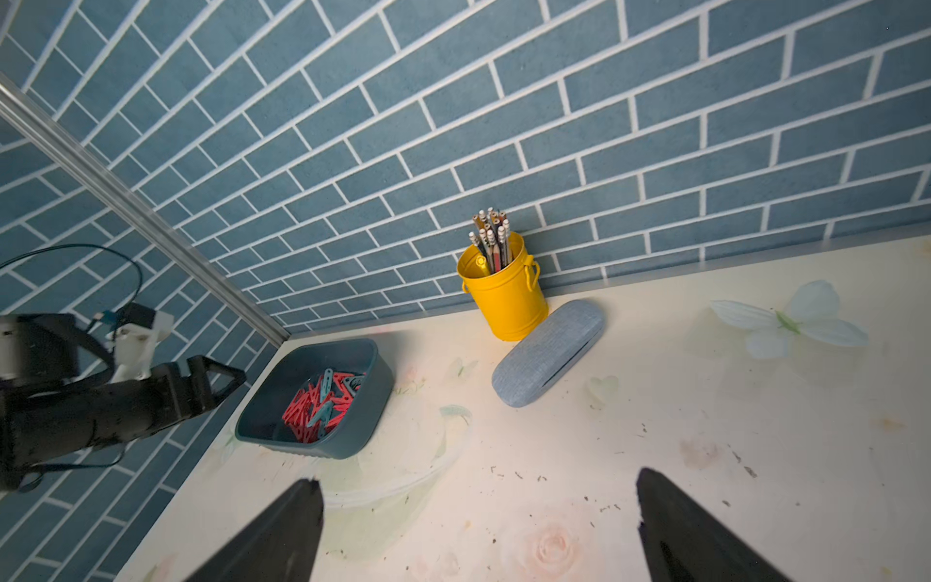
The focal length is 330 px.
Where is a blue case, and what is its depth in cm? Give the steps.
Pixel: (548, 352)
Edges: (500, 396), (597, 307)
Size in the image = √((597 - 500)² + (396 - 307)²) = 132 px
Physical size ≈ 15.9 cm
Distance = focal length · physical size / size in the image = 330 · 15.9 / 132 = 39.8 cm
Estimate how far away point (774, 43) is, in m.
0.292
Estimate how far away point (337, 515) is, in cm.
41.3
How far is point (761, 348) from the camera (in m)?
0.333
